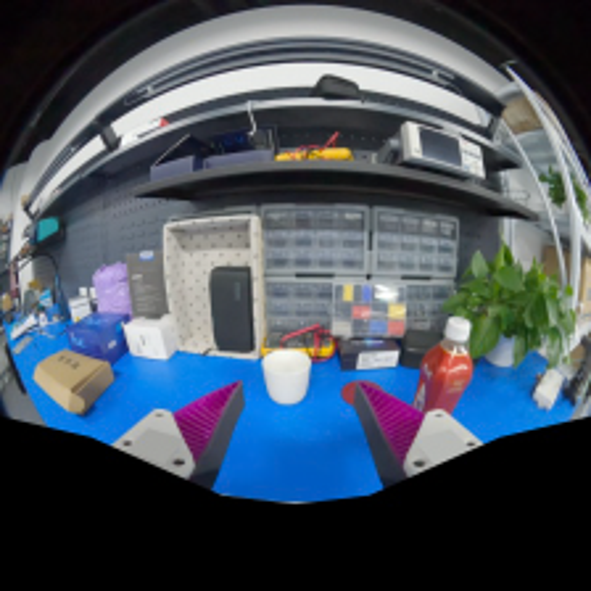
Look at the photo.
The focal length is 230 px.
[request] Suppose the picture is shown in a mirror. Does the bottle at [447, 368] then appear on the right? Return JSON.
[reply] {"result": "no"}
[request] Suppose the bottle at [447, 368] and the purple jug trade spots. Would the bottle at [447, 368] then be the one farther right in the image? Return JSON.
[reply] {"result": "no"}
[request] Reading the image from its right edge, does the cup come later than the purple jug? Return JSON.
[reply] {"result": "no"}
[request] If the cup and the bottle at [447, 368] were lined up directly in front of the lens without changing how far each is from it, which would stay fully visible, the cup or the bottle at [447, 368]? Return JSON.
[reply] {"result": "the bottle"}
